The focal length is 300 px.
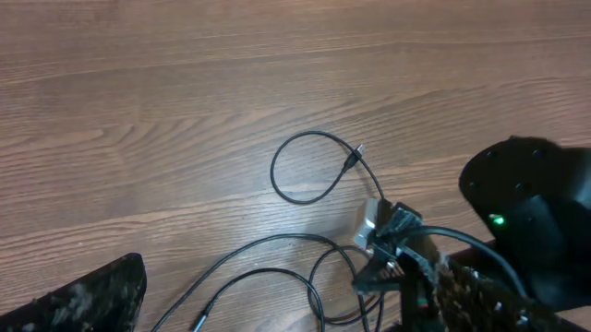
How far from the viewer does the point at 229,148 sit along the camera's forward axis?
1.406 feet

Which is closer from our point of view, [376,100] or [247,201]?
[247,201]

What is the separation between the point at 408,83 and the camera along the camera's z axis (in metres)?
0.518

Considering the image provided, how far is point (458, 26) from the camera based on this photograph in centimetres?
57.8

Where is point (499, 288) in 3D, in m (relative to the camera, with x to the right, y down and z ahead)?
(0.050, 0.030, 0.074)

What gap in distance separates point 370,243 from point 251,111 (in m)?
0.289

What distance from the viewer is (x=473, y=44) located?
0.572 metres

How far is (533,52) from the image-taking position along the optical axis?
0.598 metres

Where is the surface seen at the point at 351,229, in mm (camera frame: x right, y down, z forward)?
(79, 90, 431)

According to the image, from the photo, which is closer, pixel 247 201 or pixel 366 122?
pixel 247 201

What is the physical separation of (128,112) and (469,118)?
1.797ft

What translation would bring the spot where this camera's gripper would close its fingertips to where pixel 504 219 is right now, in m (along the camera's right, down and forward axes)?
(0.126, -0.002, 0.083)

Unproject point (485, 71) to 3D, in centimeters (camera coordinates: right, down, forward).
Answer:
(35.5, -17.9, 55.9)

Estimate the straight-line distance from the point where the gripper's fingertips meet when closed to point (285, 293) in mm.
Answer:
325

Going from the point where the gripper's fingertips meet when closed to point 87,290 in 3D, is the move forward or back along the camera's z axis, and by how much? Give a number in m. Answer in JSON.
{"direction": "back", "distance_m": 0.026}

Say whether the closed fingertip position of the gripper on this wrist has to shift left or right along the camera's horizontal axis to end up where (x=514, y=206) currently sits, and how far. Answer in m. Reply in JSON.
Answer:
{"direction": "right", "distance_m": 0.125}

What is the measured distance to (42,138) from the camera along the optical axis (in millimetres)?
386

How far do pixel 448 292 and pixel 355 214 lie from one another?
35.0cm

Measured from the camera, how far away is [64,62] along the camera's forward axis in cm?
41.8

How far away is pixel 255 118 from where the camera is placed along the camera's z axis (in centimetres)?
44.8

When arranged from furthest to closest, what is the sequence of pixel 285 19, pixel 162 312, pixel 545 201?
pixel 285 19 > pixel 162 312 > pixel 545 201

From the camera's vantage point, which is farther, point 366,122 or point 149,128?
point 366,122

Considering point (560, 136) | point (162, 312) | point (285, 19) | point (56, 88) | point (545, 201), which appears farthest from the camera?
point (560, 136)

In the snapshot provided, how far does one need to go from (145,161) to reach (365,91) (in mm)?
351

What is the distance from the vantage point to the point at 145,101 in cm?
42.4

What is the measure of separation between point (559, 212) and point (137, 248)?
41.0 centimetres

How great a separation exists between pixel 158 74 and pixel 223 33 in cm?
12.1
